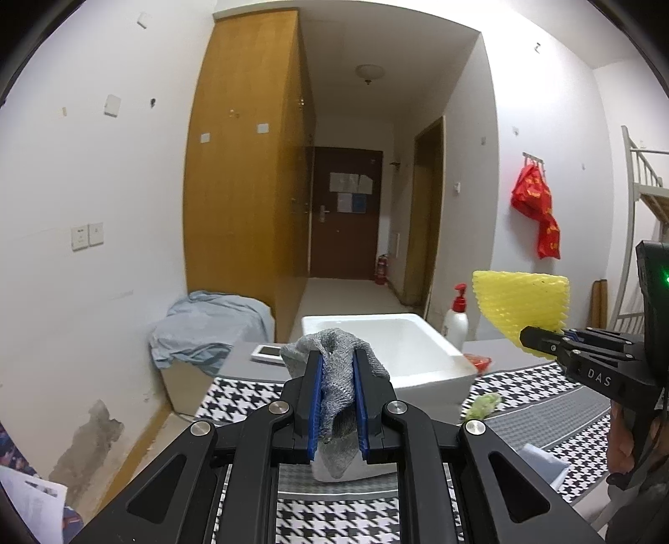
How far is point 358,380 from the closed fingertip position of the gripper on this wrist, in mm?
35

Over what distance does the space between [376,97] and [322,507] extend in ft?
11.677

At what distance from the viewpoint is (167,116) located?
35.27 inches

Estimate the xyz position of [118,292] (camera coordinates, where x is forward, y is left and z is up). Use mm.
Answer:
(798, 919, -5)

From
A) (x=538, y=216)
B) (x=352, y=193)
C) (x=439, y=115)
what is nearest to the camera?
(x=538, y=216)

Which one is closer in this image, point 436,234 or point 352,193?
point 436,234

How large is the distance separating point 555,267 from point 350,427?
2.005m

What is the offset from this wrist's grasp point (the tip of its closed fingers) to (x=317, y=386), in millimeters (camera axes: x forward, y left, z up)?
(-39, 7, -1)

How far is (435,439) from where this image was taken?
62mm

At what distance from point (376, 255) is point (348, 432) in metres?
3.979

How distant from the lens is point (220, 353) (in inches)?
39.76

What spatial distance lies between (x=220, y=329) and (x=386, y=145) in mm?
3616

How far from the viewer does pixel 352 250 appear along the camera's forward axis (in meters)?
3.956

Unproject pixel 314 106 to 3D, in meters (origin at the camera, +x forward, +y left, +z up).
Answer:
(2.886, 0.301, 2.557)

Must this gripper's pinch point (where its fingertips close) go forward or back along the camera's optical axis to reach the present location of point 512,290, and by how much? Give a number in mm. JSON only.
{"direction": "forward", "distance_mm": 71}

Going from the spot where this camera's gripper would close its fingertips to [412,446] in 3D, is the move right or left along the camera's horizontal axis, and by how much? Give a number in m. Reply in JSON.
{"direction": "right", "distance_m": 0.021}

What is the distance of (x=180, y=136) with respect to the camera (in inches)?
42.29

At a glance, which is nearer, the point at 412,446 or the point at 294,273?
the point at 412,446

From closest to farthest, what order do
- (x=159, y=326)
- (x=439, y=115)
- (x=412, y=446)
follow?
(x=412, y=446)
(x=159, y=326)
(x=439, y=115)

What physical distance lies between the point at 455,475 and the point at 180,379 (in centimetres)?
132.3

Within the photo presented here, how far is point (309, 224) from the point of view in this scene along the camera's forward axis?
12.358 ft

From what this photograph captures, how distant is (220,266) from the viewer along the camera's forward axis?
140.9 cm

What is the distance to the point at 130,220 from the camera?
83.1 centimetres

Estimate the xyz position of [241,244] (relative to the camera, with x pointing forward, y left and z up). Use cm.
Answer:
(137.3, 53.4, 26.3)

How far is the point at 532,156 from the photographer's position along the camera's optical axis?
1.122 meters

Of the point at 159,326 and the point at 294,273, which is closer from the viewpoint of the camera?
the point at 159,326

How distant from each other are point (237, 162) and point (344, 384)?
57.71 inches
